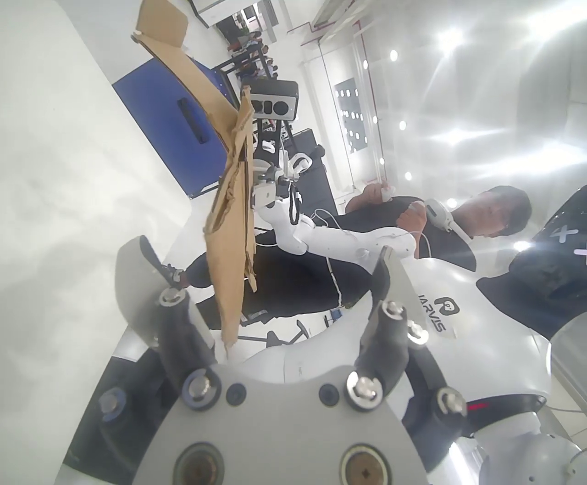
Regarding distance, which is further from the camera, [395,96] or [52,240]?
[395,96]

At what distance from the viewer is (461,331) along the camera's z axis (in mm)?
312

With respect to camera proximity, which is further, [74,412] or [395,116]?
[395,116]

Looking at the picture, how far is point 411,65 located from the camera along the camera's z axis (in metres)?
4.650

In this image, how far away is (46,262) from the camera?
276 mm

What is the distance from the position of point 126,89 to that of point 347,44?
7.828m

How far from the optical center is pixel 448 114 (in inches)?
171.36

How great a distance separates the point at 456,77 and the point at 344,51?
354.6 centimetres

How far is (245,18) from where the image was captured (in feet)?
17.246

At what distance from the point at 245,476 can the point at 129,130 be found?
2.327 ft

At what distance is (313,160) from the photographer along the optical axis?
348.7 centimetres

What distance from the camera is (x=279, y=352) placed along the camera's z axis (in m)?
0.510

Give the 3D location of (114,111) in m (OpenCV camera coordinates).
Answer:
(-0.411, -0.315, 0.502)

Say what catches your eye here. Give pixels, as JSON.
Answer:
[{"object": "cardboard sheet", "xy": [229, 257]}]

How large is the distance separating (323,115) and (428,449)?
25.090 ft

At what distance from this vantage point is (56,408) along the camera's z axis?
22.6 centimetres

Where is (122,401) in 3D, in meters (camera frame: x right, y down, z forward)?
(-0.051, 0.049, 0.064)

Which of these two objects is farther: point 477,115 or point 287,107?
point 477,115
